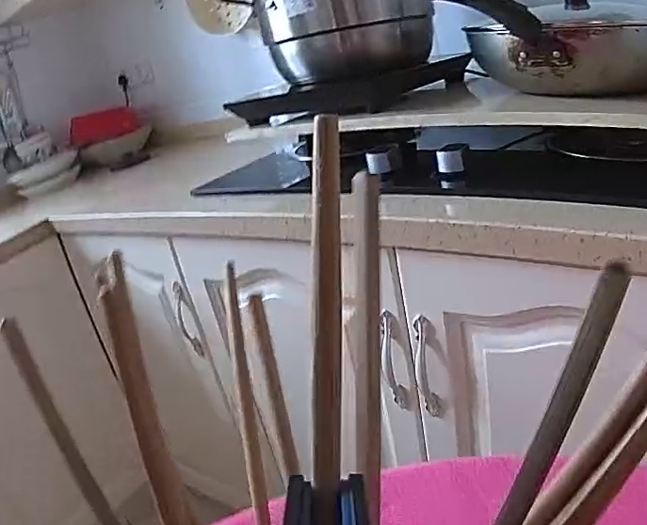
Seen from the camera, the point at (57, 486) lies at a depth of 114.4 cm.
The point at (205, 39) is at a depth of 142.6 cm.
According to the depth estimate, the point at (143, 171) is 128.4 cm from the camera.
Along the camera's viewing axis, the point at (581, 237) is 48.3 cm out.
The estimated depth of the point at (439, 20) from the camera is 102.3 cm.
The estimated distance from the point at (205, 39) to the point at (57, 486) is 116.1 cm.
